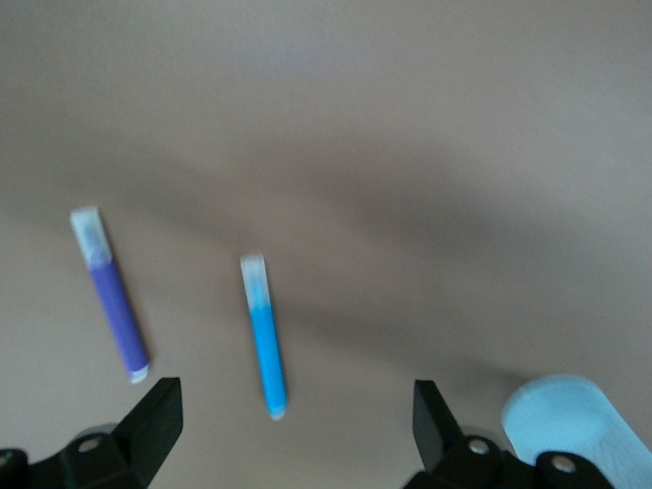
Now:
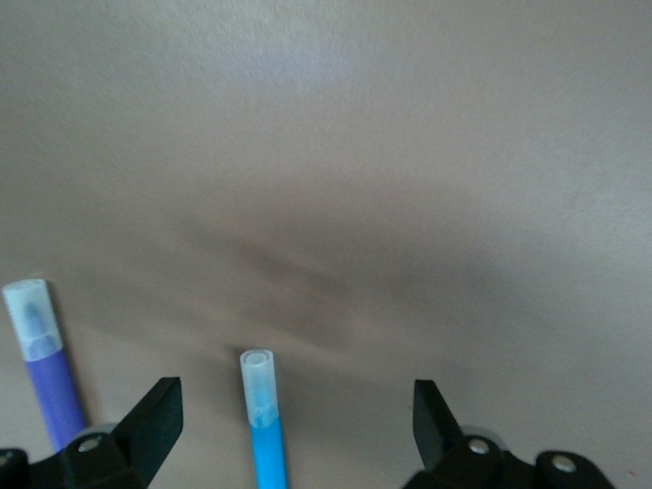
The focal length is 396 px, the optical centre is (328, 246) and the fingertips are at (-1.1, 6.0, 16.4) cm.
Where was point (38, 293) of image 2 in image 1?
[93, 218]
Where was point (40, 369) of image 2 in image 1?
[98, 275]
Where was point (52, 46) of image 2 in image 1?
[91, 34]
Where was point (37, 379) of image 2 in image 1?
[96, 283]
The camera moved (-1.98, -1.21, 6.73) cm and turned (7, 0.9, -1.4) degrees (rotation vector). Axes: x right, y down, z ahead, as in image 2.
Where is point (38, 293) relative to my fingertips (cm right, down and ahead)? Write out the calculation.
In image 1: (93, 218)
Lens distortion: small
With the camera's turn undone = (93, 218) rotated by (-7, -0.9, 1.4) degrees = (85, 261)
Shift in x = 85 − 38 = 47 px
Pixels from centre = 85 − 328 = -243 px
Depth = (focal length × move right − pixels from centre × move ahead) ÷ shift = (396 × (-1.98) − (-243) × 6.73) ÷ 47 = (-784.08 − (-1635.39)) ÷ 47 = 851.31 ÷ 47 = 18.1 cm
Right of the camera ≈ -13.4 cm
Down from the camera ≈ 2.2 cm
From the fingertips = (right, down, depth) − fingertips = (-13.4, 2.2, 18.1) − (-1.1, 6.0, 16.4) = (-12.3, -3.8, 1.7) cm
Would the fingertips close on that exact spot? no
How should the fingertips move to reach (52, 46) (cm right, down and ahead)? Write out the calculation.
In image 1: (91, 34)
Lens distortion: small
With the camera's turn undone = (91, 34) rotated by (-7, -0.9, 1.4) degrees = (100, 86)
Shift in x = 100 − 52 = 48 px
Pixels from centre = 100 − 328 = -228 px
Depth = (focal length × move right − pixels from centre × move ahead) ÷ shift = (396 × (-1.98) − (-228) × 6.73) ÷ 48 = (-784.08 − (-1534.44)) ÷ 48 = 750.36 ÷ 48 = 15.6 cm
Right of the camera = (x − centre x) × depth ÷ focal length = (52 − 328) × 15.6 ÷ 396 = -10.9 cm
Down from the camera = (y − centre y) × depth ÷ focal length = (46 − 246) × 15.6 ÷ 396 = -7.9 cm
From the fingertips = (right, down, depth) − fingertips = (-10.9, -7.9, 15.6) − (-1.1, 6.0, 16.4) = (-9.8, -13.9, -0.8) cm
Would the fingertips close on that exact spot? no
